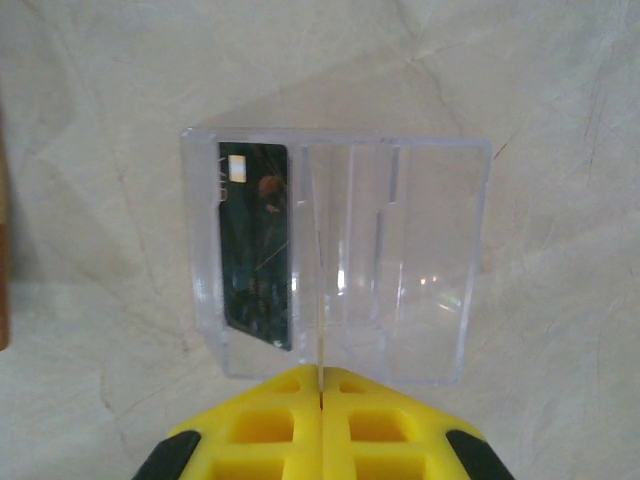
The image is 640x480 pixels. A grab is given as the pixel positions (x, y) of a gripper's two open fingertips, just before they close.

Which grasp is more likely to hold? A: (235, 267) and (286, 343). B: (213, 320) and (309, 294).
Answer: B

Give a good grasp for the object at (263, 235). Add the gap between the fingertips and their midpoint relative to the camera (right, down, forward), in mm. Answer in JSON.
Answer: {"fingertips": [[195, 241], [310, 236]], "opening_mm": 55, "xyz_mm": [-30, -1, 192]}

